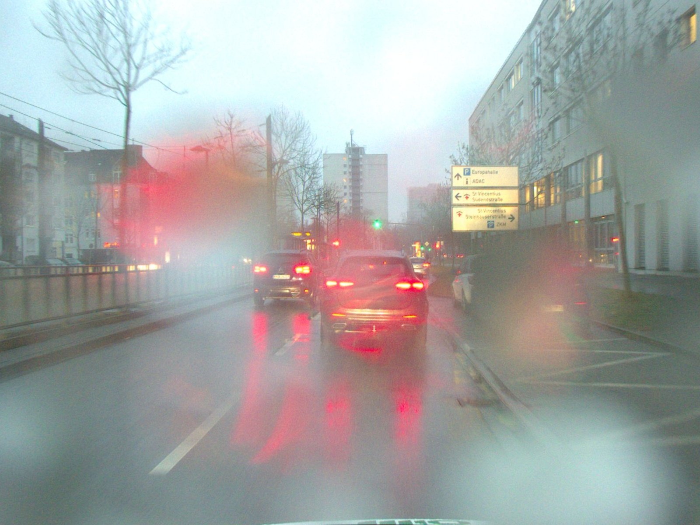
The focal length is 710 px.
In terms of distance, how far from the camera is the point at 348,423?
11035mm

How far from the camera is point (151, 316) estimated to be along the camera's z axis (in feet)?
52.3

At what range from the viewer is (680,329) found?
11.6 m

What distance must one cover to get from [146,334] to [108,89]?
19.2 ft

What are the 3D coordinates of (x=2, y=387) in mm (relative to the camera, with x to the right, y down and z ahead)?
(-4024, 1379, 8363)

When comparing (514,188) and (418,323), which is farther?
(514,188)

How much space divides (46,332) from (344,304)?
469cm

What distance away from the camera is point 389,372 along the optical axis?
11.2 meters

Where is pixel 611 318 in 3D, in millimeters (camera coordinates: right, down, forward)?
(5265, 1069, 14013)

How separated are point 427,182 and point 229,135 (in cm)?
877

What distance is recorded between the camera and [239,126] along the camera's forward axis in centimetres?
3039

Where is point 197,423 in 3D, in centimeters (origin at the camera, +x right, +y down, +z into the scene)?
(-140, 141, 658)

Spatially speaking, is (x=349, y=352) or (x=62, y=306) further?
(x=62, y=306)

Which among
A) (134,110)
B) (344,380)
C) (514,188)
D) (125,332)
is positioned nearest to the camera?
(344,380)

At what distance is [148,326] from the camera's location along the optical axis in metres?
14.3

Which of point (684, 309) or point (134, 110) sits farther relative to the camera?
point (134, 110)

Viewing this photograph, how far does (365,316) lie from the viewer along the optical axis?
443 inches

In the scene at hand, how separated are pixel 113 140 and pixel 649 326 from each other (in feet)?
40.0

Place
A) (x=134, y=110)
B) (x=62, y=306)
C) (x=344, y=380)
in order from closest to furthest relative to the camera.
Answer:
(x=344, y=380)
(x=62, y=306)
(x=134, y=110)

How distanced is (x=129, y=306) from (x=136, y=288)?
2.31 ft

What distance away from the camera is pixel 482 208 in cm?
2817

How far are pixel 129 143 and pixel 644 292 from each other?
1371 cm

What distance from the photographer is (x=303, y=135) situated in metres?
42.3
